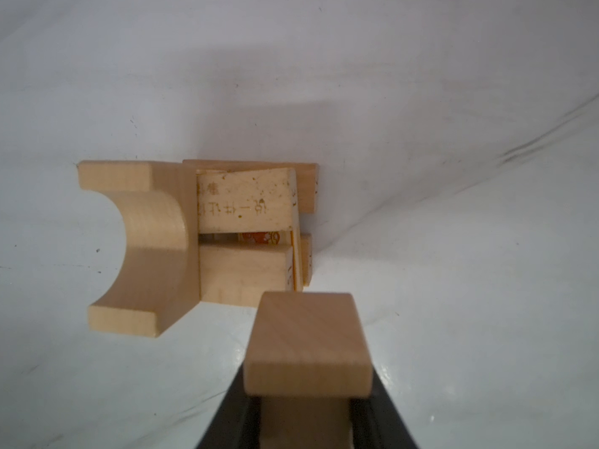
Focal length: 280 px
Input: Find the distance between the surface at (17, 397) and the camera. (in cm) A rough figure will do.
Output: 23 cm
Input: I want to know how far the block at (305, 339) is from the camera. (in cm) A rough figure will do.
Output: 7 cm
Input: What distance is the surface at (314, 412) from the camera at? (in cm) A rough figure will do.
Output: 7 cm
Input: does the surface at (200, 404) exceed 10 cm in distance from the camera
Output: Yes
